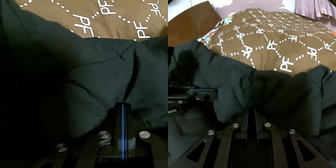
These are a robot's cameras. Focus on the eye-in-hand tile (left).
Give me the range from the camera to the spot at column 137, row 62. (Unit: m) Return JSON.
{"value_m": 0.122}
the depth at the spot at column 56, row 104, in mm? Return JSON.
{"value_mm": 102}
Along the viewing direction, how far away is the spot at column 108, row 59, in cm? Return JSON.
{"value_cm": 11.3}
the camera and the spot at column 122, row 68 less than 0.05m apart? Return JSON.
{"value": false}
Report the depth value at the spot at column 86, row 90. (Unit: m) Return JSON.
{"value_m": 0.102}
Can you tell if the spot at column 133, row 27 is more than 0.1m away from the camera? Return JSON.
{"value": true}
